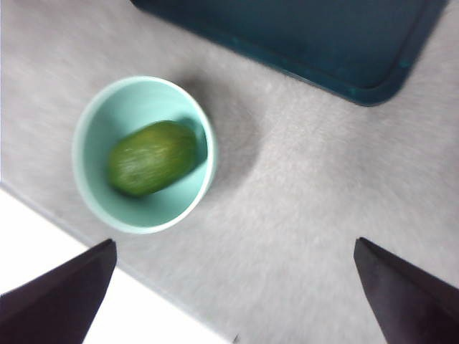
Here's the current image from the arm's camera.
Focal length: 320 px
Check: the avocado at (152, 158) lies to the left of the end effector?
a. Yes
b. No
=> a.
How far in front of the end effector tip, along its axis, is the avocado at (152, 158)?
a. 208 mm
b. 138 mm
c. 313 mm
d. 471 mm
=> b.
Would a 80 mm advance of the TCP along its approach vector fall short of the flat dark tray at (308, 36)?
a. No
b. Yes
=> b.
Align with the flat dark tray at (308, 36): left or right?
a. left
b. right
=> b.
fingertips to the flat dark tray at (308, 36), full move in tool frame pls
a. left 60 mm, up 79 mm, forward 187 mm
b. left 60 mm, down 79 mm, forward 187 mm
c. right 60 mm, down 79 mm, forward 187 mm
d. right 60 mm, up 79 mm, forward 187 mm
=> d.
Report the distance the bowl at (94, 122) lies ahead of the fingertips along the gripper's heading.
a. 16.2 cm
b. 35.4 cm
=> a.
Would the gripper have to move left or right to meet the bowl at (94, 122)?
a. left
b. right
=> a.
